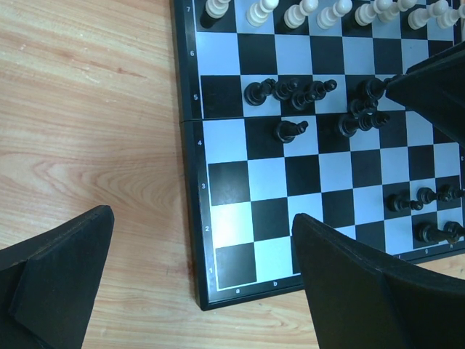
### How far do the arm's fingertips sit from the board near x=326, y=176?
around 15.1cm

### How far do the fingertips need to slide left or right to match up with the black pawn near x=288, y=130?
6.4cm to the right

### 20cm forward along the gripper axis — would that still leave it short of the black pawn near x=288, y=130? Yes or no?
no

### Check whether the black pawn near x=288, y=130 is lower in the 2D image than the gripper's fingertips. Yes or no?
no

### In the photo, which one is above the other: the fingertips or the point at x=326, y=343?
the fingertips

